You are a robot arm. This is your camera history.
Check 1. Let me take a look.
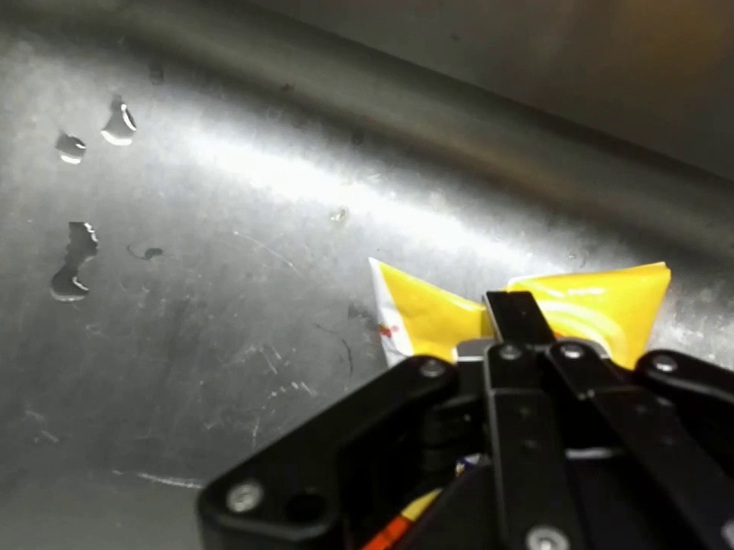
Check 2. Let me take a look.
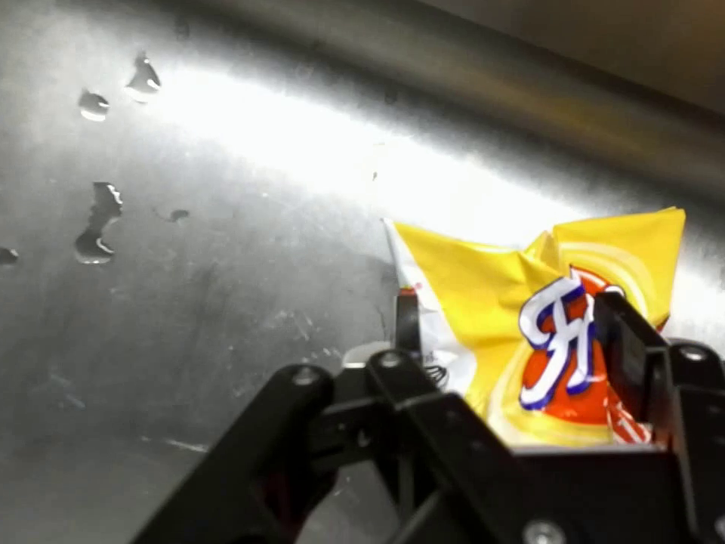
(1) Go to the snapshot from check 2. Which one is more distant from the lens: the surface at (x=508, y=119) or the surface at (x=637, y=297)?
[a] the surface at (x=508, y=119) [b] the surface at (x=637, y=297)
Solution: [a] the surface at (x=508, y=119)
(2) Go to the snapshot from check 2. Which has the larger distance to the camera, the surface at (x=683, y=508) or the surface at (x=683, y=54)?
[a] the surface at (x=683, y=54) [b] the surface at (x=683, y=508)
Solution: [a] the surface at (x=683, y=54)
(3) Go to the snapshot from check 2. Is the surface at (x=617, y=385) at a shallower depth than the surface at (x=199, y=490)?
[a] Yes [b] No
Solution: [b] No
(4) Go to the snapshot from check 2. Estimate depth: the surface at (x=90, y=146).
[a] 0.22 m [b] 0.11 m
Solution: [a] 0.22 m
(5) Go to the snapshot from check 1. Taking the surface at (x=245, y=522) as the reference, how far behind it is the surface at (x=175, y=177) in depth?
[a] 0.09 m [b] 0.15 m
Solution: [b] 0.15 m
